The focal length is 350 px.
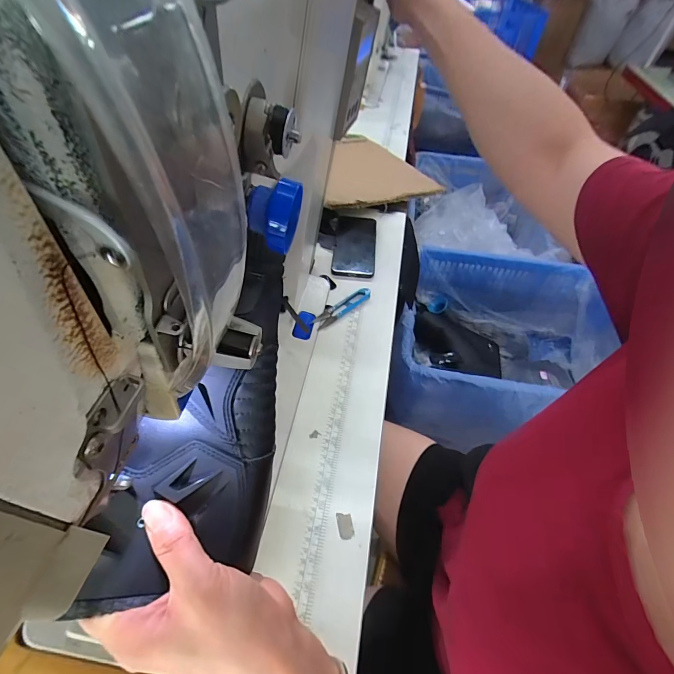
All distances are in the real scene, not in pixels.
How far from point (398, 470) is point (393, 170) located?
0.824 m

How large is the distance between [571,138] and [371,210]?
0.450 meters

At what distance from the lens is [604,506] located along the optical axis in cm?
20.1

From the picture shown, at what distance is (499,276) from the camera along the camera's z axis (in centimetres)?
104.7

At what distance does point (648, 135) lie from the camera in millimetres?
1391

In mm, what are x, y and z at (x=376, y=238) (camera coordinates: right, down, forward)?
(78, -195, 693)

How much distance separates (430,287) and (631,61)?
177.2 centimetres

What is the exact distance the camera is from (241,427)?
0.232 metres

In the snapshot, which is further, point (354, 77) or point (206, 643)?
point (354, 77)

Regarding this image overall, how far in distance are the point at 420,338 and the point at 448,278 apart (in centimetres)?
20.9

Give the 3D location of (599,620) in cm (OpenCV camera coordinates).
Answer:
(13.0, 14.0, 17.2)

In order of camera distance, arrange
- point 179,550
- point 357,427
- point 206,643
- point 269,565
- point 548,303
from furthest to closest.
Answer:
point 548,303
point 357,427
point 269,565
point 179,550
point 206,643

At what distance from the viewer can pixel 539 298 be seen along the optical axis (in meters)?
1.063

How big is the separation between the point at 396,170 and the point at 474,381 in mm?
656

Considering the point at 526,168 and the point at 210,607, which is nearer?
the point at 210,607

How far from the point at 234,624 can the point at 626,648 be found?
187 mm

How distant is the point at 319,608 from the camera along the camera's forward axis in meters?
0.340

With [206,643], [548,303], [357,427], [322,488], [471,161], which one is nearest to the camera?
[206,643]

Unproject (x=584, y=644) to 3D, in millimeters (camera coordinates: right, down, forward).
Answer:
(121, 150, 170)

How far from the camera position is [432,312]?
3.718ft

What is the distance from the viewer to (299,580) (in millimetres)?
355

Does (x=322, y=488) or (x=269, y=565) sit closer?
(x=269, y=565)

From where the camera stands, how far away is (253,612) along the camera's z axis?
19.2 centimetres
